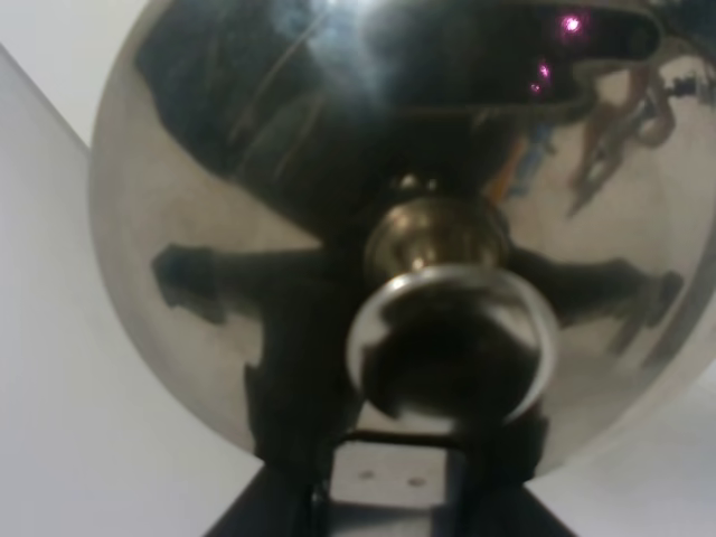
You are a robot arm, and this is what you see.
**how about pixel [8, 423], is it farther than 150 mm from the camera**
Yes

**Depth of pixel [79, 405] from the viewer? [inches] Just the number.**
12.2

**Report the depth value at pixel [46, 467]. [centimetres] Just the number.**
29.9

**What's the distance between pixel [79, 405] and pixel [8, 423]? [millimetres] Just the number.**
30

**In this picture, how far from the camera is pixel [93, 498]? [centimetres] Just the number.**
30.1

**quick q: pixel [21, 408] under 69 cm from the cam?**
Yes

